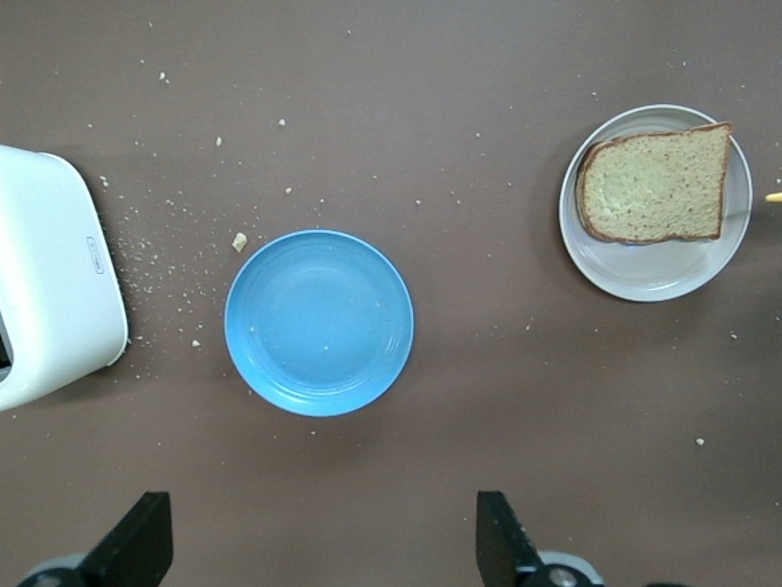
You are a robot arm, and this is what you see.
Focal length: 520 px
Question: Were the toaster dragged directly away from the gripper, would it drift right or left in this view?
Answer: Left

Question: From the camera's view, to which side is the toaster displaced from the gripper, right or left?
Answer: Left

